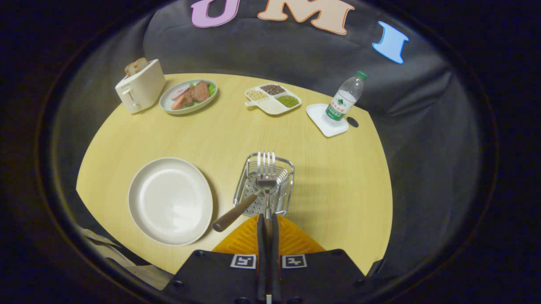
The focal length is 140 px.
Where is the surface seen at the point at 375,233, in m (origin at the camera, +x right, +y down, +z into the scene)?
(0.288, 0.251, 0.253)

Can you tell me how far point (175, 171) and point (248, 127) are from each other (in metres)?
0.234

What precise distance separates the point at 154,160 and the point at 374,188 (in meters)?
0.581

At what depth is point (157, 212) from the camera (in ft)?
0.697

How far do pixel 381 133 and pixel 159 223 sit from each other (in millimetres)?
982

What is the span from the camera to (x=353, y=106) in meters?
0.570

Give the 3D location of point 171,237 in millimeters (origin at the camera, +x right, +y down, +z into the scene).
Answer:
(-199, 192, 186)

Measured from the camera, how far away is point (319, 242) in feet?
0.777

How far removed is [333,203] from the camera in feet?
0.974

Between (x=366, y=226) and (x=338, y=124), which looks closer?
(x=366, y=226)

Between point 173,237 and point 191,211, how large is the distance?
0.084 meters

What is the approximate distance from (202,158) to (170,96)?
36.7cm

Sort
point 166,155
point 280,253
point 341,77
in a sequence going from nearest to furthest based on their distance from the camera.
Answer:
point 280,253 < point 166,155 < point 341,77

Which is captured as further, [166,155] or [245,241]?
[166,155]

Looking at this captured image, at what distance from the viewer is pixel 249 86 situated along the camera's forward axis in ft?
1.748

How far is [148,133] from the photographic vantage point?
32.5 centimetres

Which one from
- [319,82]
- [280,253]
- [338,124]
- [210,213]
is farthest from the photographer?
[319,82]

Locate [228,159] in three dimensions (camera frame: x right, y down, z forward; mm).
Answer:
(-97, 21, 327)

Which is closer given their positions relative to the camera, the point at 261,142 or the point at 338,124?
the point at 261,142

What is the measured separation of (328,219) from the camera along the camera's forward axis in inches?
10.71

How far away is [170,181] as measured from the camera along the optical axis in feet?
0.841

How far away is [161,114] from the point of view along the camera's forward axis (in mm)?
378

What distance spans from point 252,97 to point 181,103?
23.7 centimetres
